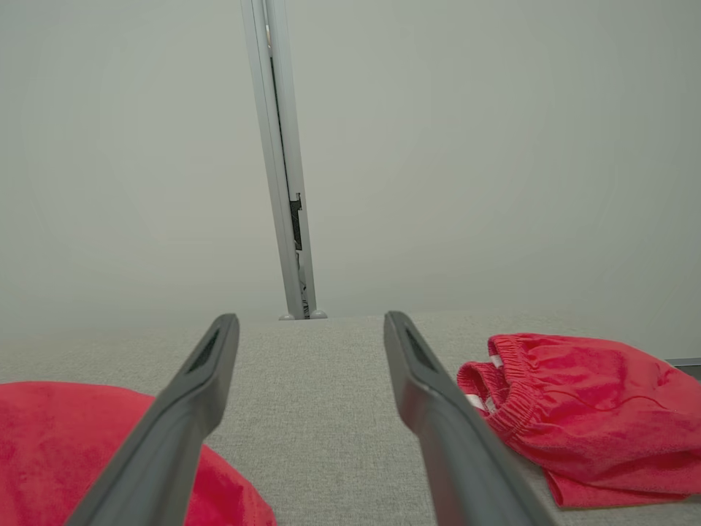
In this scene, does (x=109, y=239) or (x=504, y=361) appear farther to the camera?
(x=109, y=239)

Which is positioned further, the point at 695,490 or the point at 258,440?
the point at 258,440

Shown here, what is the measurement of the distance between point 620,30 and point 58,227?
1.12 metres

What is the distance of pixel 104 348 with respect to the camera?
17.42 inches

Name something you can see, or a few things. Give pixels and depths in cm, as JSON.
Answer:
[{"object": "garment", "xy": [21, 445], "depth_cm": 24.4}]

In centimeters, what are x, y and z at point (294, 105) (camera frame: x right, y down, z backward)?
(-10.3, -29.0, -65.8)

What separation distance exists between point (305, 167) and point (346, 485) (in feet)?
1.87

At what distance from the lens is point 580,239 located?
0.77 m

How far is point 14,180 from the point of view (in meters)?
0.65

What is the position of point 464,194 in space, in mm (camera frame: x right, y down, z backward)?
(216, -131, -727)

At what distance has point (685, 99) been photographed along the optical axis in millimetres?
677

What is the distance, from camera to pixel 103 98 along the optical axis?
2.038 ft

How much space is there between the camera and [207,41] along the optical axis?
607mm

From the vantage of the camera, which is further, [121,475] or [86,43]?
[86,43]

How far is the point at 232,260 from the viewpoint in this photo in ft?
2.44

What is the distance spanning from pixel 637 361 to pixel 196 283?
72.0cm

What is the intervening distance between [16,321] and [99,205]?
0.38m

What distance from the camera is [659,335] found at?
33.42 inches
